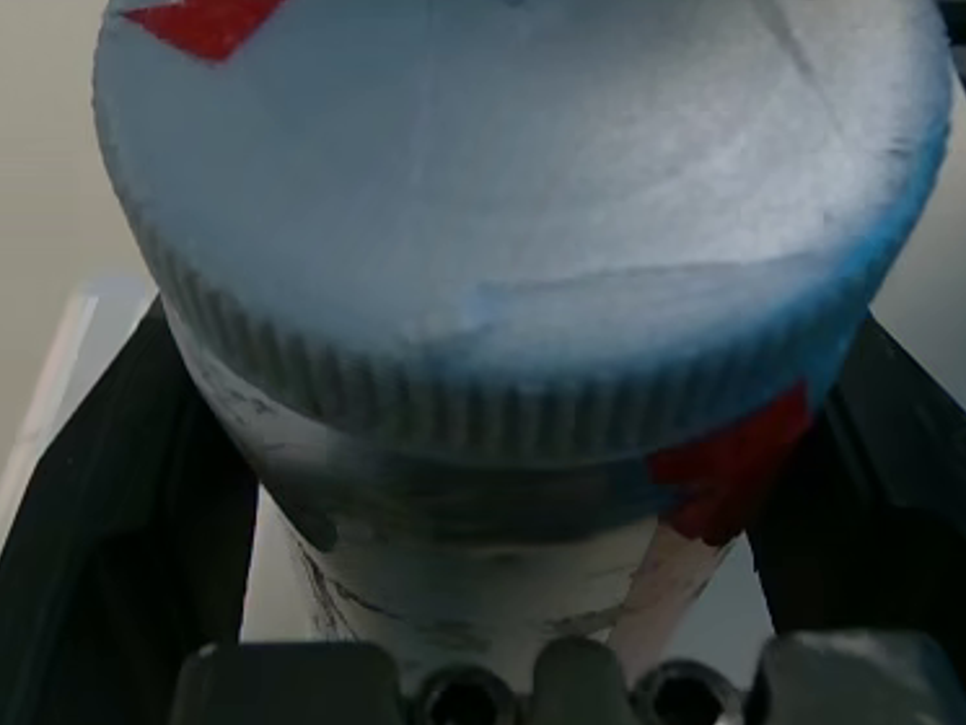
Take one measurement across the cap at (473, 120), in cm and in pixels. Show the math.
True size ≈ 5.6 cm
Endpoints: (97, 120), (946, 120)
Size in pixels = 946 - 97 = 849 px
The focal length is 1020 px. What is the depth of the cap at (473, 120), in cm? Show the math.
Depth = focal length * true size / size in pixels = 1020 * 5.6 / 849 = 6.7 cm
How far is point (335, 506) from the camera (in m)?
0.08
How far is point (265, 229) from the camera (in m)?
0.06
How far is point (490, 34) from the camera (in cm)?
6.9
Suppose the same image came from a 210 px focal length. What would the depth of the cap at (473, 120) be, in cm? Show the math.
Depth = focal length * true size / size in pixels = 210 * 5.6 / 849 = 1.4 cm
